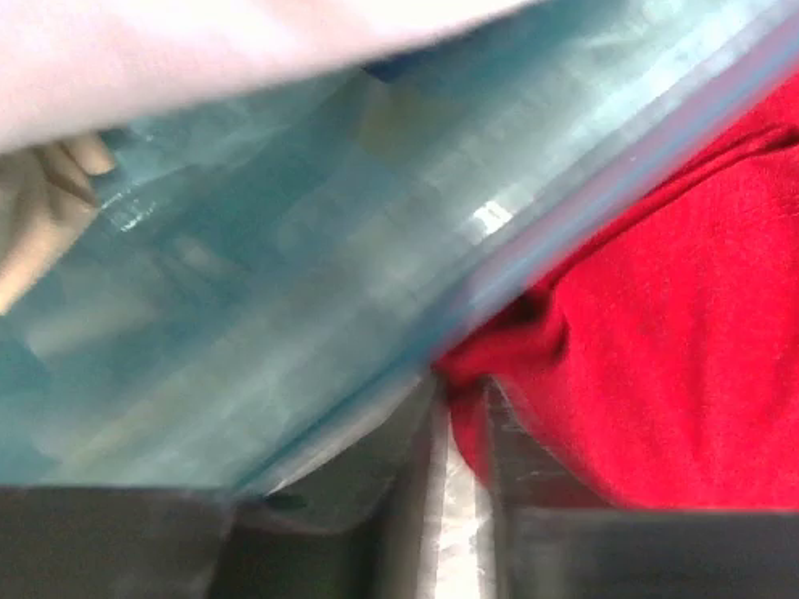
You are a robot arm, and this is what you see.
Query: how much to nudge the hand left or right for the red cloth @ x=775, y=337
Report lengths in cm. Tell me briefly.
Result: Close to 10.8 centimetres to the right.
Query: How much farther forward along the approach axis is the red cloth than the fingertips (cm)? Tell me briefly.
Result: About 5.5 centimetres.
